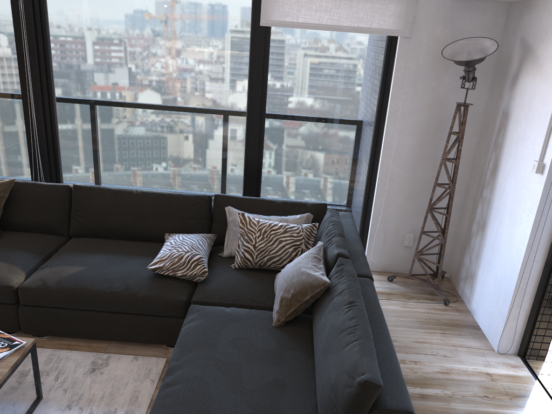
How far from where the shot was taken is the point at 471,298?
11.2 feet

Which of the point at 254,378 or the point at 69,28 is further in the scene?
the point at 69,28

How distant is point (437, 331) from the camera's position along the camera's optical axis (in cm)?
315

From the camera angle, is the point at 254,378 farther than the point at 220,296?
No

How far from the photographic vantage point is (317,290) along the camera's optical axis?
7.70 feet

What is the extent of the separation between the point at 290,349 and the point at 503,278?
1.53 m

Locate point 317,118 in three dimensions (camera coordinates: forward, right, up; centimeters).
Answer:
(356, 31, 71)

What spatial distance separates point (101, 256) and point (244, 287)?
94 centimetres

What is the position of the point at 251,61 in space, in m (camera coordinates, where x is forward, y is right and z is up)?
(3.41, -0.18, 1.09)

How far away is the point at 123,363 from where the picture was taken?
2624 millimetres

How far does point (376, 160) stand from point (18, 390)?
2716 mm

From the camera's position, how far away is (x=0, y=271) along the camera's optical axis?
9.02ft

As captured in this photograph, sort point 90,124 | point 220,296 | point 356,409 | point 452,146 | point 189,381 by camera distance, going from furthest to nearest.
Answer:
1. point 90,124
2. point 452,146
3. point 220,296
4. point 189,381
5. point 356,409

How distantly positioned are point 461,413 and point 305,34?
257 cm

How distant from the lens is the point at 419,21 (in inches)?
127

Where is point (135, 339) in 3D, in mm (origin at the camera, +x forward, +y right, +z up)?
(2734, -803, -715)

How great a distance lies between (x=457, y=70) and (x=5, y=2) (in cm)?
320

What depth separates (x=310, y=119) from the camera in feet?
11.7

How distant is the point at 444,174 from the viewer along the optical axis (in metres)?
3.59

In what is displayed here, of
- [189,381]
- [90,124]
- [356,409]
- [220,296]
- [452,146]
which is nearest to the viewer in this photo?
[356,409]

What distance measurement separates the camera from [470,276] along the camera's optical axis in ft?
11.3

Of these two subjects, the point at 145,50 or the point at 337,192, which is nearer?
the point at 145,50

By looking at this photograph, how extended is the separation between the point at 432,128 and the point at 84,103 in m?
2.58
